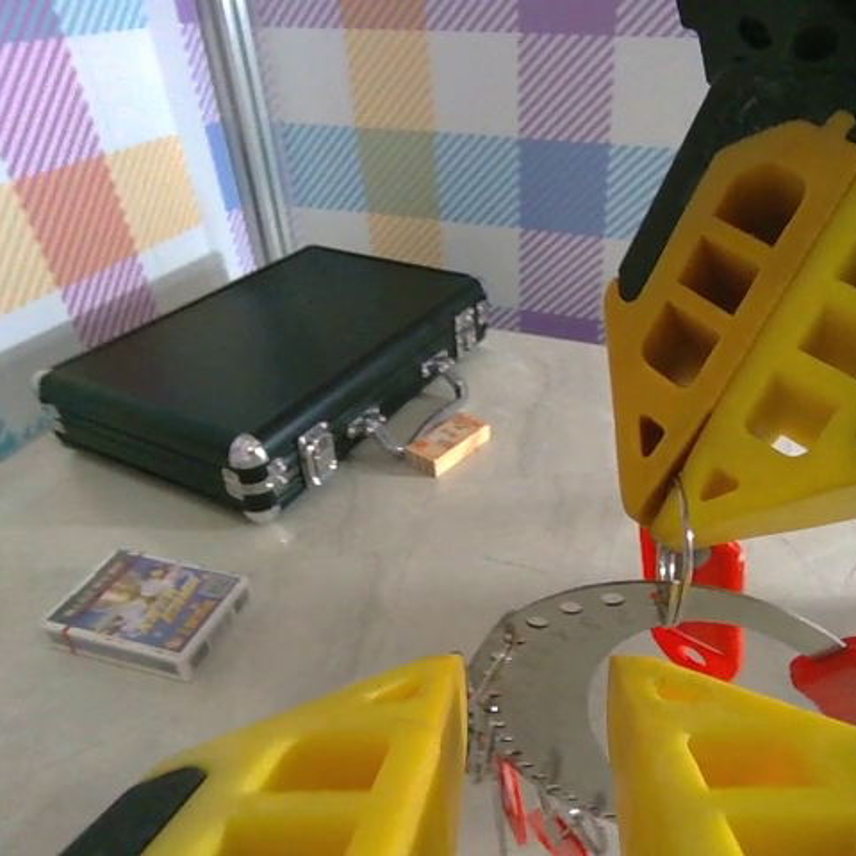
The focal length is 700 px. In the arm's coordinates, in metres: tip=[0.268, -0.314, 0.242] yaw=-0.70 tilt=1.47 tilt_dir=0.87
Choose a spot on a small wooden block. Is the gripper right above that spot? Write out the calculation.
Small wooden block: pixel (446, 444)
Where the gripper would land: below the picture
Error right in the picture ≈ -0.064 m
Error up in the picture ≈ 0.360 m
Picture right, in the arm's axes = (cos(yaw), sin(yaw)) = (cos(-0.70), sin(-0.70)) = (0.765, -0.644)
Picture up, in the arm's axes = (-sin(yaw), cos(yaw)) = (0.644, 0.765)
Move = error right × picture right + error up × picture up = -0.064 × (0.765, -0.644) + 0.360 × (0.644, 0.765) = (0.183, 0.317) m
Target = tip + move = (0.268, -0.314) + (0.183, 0.317) = (0.451, 0.003) m
Distance to move = √(0.183² + 0.317²) = 0.366 m
Lined up (within 0.02 m)? 0.366 ≥ 0.02, so no
